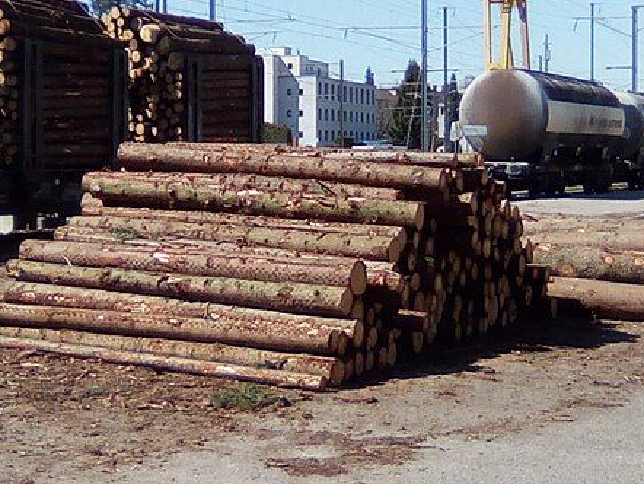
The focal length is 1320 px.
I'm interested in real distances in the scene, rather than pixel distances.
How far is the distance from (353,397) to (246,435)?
4.23 feet

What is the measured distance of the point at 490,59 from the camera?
147ft

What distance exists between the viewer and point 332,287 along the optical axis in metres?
9.10

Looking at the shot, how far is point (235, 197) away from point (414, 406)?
113 inches

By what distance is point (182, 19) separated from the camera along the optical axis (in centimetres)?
2301

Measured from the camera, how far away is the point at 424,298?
10.2 metres

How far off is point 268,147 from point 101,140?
28.8 ft

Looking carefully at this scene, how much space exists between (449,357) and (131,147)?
348 cm

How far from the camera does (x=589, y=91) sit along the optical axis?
141 ft

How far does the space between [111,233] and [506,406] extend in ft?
11.9

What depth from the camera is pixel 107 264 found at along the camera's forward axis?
33.0 feet

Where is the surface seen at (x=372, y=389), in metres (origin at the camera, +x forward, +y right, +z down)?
(8.96, 0.33, 0.99)

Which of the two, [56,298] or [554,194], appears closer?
[56,298]

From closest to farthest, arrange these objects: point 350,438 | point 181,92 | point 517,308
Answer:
point 350,438 → point 517,308 → point 181,92

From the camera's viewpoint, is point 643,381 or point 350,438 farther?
point 643,381

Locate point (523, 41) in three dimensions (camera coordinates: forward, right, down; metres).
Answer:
(46.60, 7.09, -7.05)

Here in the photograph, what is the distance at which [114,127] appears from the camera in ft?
65.5

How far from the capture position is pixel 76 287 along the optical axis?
32.8 ft

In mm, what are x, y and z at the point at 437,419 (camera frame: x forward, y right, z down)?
(8139, 700, 1073)

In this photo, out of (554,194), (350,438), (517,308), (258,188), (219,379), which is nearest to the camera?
(350,438)

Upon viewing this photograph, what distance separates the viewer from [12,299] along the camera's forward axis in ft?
33.0

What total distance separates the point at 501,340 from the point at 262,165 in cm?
255

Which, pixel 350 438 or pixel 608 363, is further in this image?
pixel 608 363
